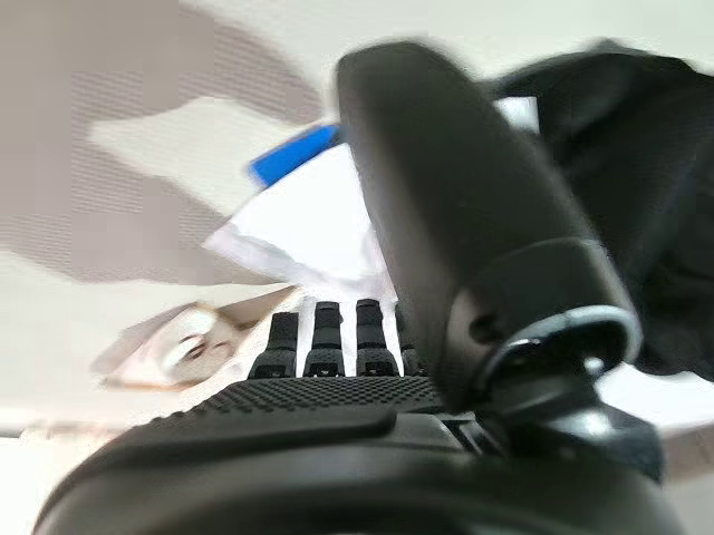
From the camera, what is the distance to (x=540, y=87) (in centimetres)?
15.8

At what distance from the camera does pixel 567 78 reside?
15.9 cm

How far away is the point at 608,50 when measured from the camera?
162 millimetres

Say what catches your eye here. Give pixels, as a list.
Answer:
- white cloth (301, 223)
- blue tag (297, 149)
- black garment (637, 177)

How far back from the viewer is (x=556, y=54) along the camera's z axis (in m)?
0.159

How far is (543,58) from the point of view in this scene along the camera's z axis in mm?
159

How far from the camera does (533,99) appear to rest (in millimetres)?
160

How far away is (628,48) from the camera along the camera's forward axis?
163 millimetres
